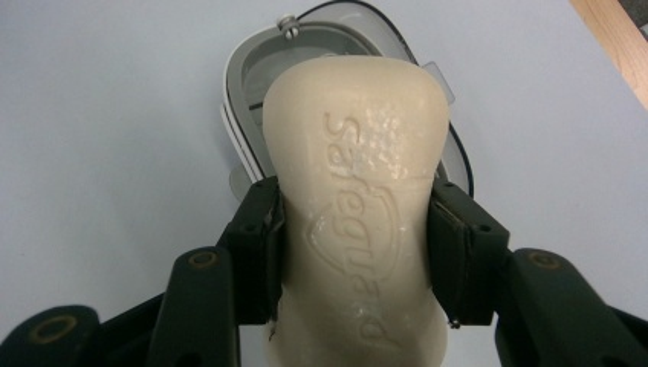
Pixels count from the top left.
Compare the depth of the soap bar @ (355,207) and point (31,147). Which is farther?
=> Point (31,147) is the more distant one.
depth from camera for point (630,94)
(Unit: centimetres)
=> Approximately 22 centimetres.
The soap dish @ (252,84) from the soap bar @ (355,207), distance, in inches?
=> I'd say 4 inches.
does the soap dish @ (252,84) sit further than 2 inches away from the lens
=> yes
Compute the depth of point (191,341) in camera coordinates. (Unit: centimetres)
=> Its depth is about 5 centimetres.
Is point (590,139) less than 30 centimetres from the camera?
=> yes
